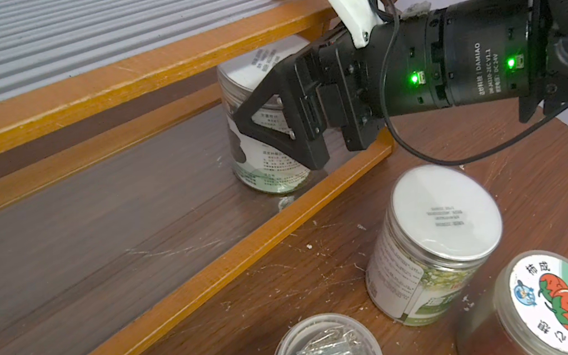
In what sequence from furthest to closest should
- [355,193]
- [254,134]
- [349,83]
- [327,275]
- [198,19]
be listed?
[355,193] → [327,275] → [254,134] → [198,19] → [349,83]

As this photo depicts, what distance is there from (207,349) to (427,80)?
0.772ft

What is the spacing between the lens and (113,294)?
1.014 ft

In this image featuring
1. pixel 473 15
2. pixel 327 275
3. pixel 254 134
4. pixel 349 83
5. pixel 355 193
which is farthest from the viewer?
pixel 355 193

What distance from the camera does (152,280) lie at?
1.030 ft

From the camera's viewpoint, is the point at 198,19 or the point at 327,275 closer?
the point at 198,19

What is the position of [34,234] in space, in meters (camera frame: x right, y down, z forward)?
(-0.194, 0.047, 0.347)

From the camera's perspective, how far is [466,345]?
0.265 metres

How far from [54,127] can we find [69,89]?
2.0 cm

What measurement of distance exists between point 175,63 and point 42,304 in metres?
0.198

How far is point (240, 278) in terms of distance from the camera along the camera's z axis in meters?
0.327

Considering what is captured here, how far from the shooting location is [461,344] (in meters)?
0.273

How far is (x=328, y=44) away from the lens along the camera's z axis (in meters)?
0.253

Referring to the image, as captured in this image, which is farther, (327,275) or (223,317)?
(327,275)

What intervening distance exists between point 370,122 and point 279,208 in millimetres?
134

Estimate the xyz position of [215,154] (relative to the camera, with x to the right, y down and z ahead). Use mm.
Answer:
(-65, -17, 416)

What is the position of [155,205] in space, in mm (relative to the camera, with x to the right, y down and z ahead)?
(-110, 27, 370)

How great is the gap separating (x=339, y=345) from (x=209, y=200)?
19.6cm

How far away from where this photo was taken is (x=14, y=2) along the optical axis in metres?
0.265

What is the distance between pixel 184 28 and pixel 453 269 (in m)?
0.223

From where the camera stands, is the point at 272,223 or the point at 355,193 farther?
the point at 355,193

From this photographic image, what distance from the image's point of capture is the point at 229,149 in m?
0.423

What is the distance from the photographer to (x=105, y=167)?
39.9 centimetres
